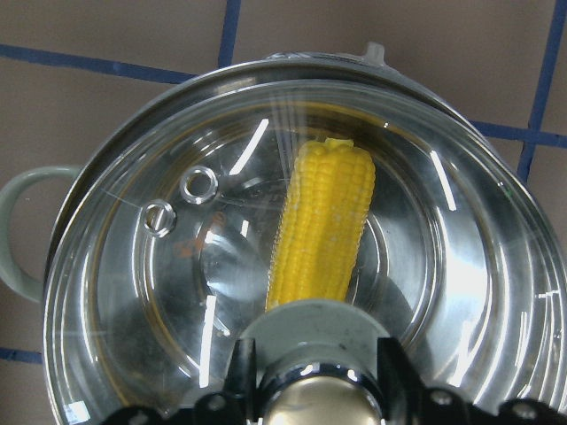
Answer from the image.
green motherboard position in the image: No green motherboard in this image
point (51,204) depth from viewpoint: 317 millimetres
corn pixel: (322,220)
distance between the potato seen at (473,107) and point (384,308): No potato in this image
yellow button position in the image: Not found
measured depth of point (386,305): 288 millimetres
